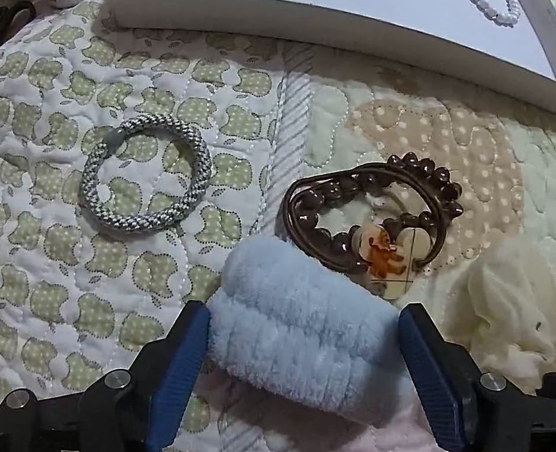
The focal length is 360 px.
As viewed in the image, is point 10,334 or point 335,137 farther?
point 335,137

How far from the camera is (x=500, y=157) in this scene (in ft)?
0.616

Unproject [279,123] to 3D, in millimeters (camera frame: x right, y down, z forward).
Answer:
(1, -50, 173)

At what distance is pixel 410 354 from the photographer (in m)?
0.104

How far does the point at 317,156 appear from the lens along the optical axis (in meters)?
0.170

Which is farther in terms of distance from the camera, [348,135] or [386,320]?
[348,135]

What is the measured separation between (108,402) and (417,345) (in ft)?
0.275

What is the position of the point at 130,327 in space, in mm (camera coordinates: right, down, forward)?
(-61, 41, 137)

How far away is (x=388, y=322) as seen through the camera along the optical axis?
0.381 ft

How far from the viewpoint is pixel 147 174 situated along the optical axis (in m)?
0.155

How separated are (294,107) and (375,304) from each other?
107mm

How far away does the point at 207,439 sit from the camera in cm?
12.7

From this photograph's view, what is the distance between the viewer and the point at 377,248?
147mm

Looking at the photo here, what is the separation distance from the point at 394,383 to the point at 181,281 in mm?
91

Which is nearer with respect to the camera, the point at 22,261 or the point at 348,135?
the point at 22,261

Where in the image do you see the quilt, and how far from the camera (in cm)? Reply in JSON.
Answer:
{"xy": [31, 262], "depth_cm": 13.6}

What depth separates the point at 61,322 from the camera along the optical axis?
5.20 inches

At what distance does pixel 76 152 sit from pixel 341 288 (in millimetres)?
135
